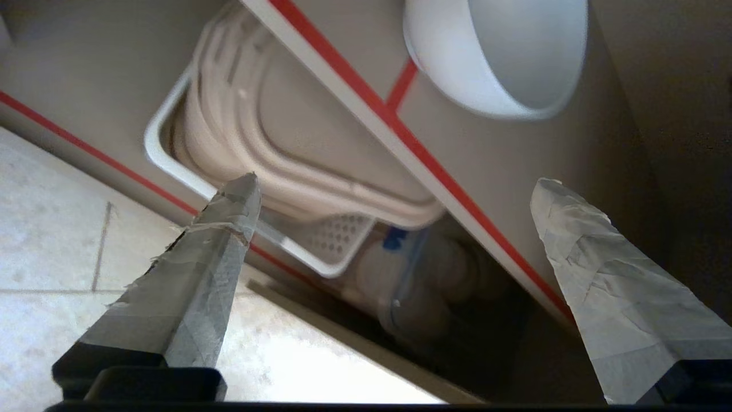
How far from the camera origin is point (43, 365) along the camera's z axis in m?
0.487

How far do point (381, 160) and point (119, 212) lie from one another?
433mm

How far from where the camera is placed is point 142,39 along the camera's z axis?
467mm

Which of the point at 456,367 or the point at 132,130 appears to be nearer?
the point at 132,130

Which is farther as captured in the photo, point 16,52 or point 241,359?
point 241,359

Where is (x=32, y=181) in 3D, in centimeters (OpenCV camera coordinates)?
(-42.9, -4.0, 46.8)

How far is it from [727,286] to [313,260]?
1.879ft

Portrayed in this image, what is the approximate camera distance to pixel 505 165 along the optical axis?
269 millimetres

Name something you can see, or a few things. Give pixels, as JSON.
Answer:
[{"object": "clear jar", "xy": [412, 285]}]

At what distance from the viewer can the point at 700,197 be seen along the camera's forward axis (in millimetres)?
501

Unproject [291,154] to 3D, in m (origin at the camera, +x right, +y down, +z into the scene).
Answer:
(-0.055, -0.042, 0.270)

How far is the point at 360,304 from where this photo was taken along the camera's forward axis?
0.537 m

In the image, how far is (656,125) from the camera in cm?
42.9

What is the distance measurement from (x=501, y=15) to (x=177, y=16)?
0.458m

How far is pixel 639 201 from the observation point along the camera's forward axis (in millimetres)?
467

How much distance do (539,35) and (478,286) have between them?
0.466 metres

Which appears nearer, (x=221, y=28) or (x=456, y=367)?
(x=221, y=28)

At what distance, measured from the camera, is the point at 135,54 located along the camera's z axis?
0.463 m
